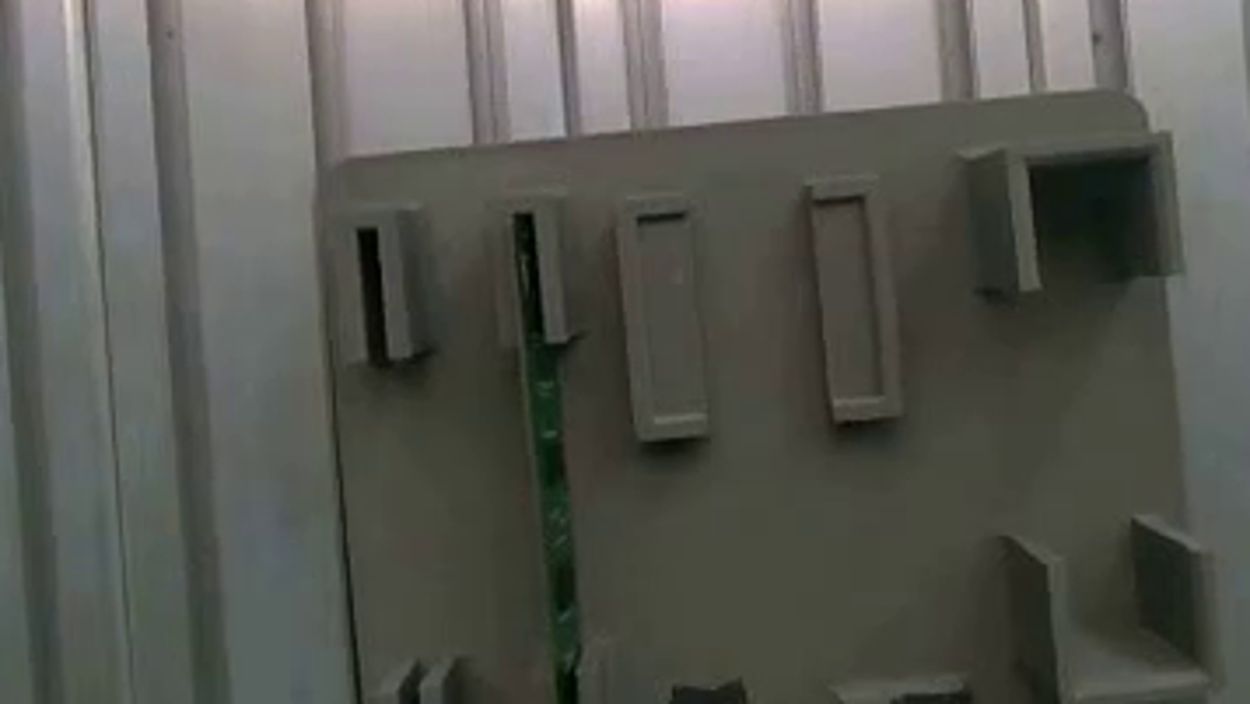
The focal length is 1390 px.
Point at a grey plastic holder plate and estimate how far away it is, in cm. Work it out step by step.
Pixel: (866, 376)
Endpoints: (355, 598), (1175, 524)
Span in the image = √((1175 - 355)² + (598 - 524)²) = 823 px
True span ≈ 20.0 cm
Distance from the camera = focal length · true span / span in the image = 1390 · 20.0 / 823 = 33.8 cm
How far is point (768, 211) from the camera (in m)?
0.343
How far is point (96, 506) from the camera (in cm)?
34.4
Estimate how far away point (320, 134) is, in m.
0.352
